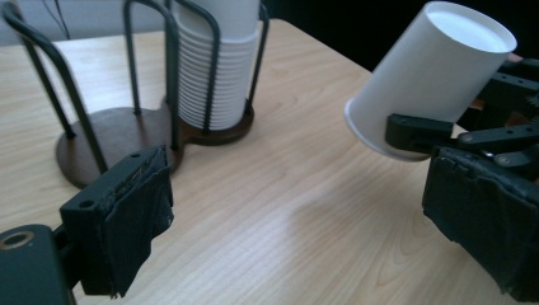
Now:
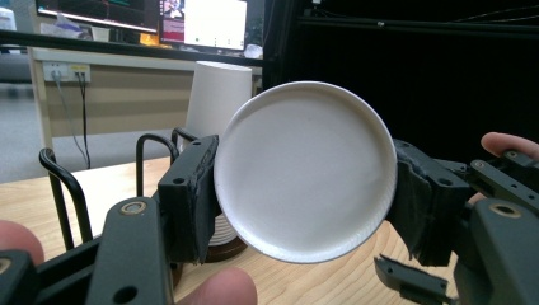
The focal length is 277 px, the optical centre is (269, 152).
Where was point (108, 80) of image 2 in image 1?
out of view
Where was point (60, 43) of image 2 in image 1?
out of view
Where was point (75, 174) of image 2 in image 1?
[54, 44]
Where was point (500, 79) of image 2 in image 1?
out of view
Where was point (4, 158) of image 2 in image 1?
out of view
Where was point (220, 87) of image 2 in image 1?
out of view
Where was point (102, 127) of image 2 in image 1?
out of view
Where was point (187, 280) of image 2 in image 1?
[190, 161]
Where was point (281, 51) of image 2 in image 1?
out of view
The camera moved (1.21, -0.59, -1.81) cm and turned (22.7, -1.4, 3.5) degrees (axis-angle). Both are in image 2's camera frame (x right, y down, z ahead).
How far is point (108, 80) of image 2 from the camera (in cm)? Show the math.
Match in image 1: out of view, so can't triangulate
Depth ≈ 134.3 cm
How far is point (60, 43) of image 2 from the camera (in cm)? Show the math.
Match in image 1: out of view, so can't triangulate
Depth ≈ 86.5 cm
